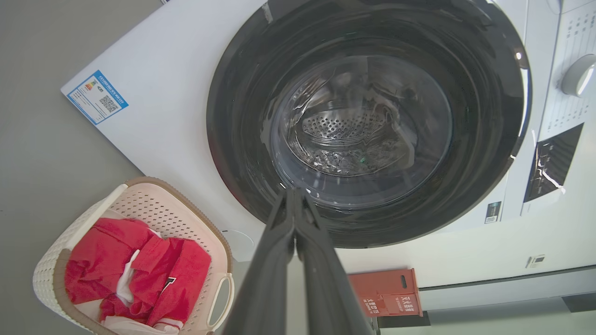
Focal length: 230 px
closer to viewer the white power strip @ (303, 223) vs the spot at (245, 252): not in view
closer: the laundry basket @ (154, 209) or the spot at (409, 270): laundry basket @ (154, 209)
